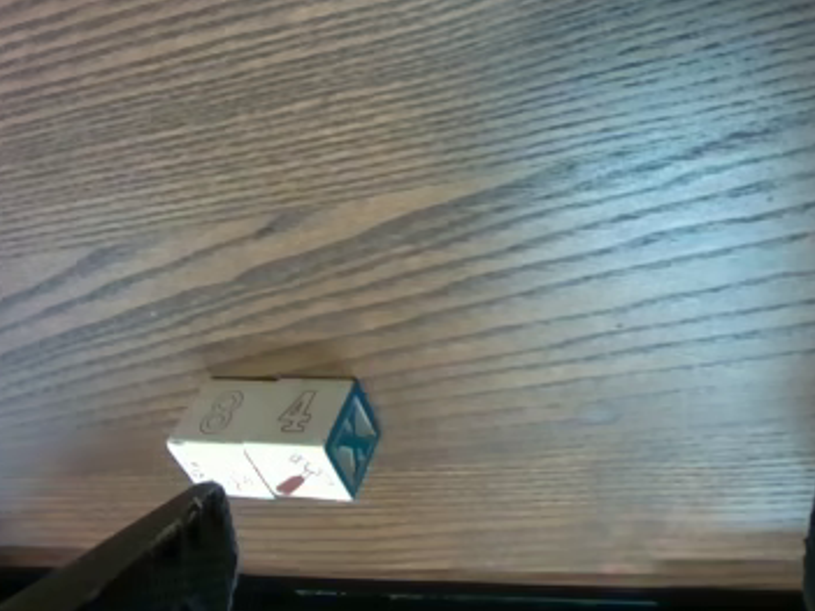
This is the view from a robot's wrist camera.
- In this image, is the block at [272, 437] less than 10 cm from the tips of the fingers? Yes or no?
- No.
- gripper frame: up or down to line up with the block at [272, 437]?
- Down.
